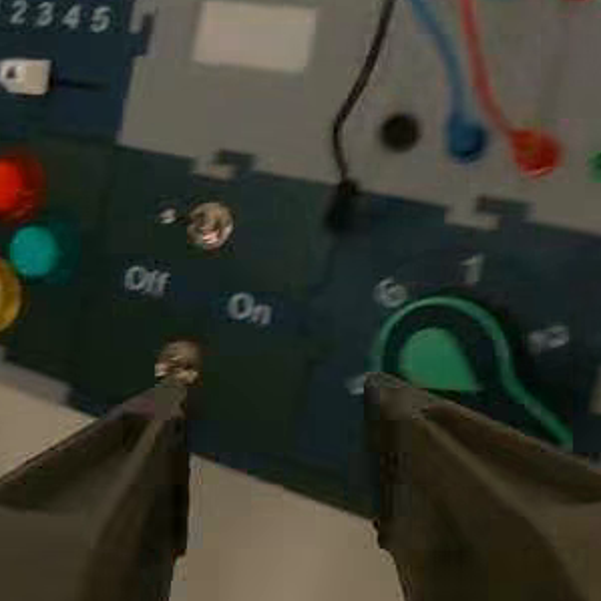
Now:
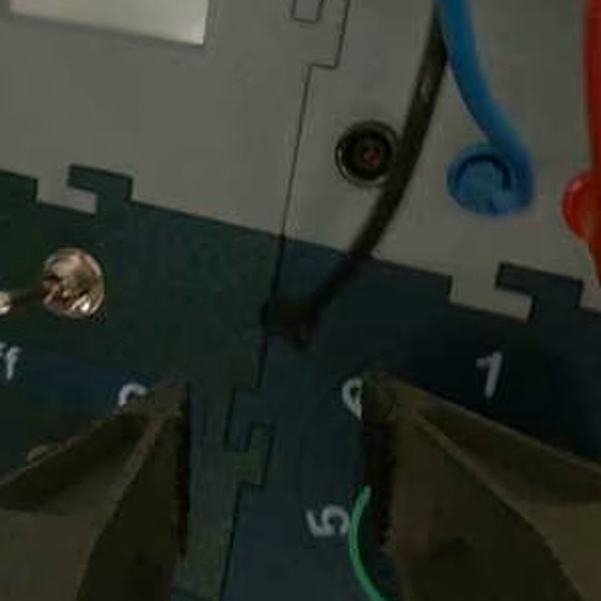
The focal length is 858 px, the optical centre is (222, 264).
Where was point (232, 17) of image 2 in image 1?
[321, 58]
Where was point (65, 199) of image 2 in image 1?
[211, 172]
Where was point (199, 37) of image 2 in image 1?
[302, 70]
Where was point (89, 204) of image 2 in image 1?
[226, 173]
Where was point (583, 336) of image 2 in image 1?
[530, 240]
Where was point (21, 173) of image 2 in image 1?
[185, 156]
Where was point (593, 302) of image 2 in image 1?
[535, 217]
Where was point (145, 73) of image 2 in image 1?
[269, 92]
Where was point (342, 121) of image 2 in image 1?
[385, 114]
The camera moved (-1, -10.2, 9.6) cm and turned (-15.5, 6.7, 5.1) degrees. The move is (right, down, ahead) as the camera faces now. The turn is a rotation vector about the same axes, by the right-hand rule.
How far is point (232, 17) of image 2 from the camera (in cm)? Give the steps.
In image 1: (321, 58)
Lens distortion: small
Corrected for the turn = (321, 58) rotated by (15.5, -6.7, -5.1) degrees = (193, -214)
Parallax in y = -214 - 17 = -231 px
Pixels from centre = -214 - 264 = -478 px
Depth = (focal length * move down - pixels from centre * move ahead) / parallax = (858 * (-10.2) - (-478) * 9.6) / (-231) = (-8751.6 - (-4588.8)) / (-231) = -4162.8 / (-231) = 18.0 cm
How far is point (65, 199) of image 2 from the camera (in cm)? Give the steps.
In image 1: (211, 172)
Lens distortion: small
Corrected for the turn = (211, 172) rotated by (15.5, -6.7, -5.1) degrees = (85, -72)
Parallax in y = -72 - 199 = -271 px
Pixels from centre = -72 - 264 = -336 px
Depth = (focal length * move down - pixels from centre * move ahead) / parallax = (858 * (-10.2) - (-336) * 9.6) / (-271) = (-8751.6 - (-3225.6)) / (-271) = -5526 / (-271) = 20.4 cm
